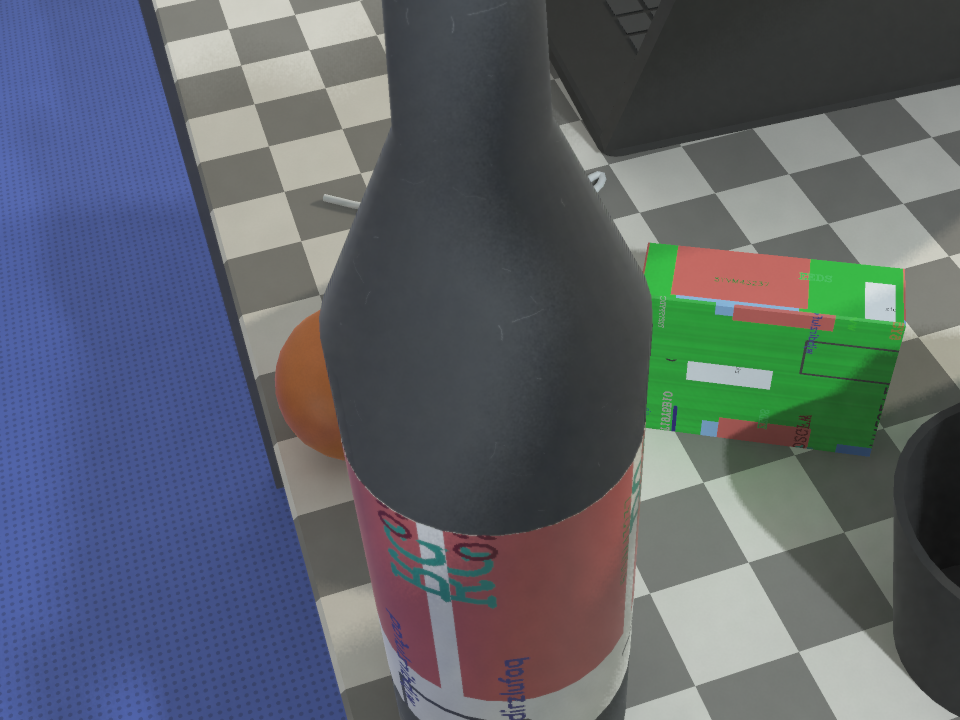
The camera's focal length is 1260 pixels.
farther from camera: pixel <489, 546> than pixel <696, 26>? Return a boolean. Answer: false
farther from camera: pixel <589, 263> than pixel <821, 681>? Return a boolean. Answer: false
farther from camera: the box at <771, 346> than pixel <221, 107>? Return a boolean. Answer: false
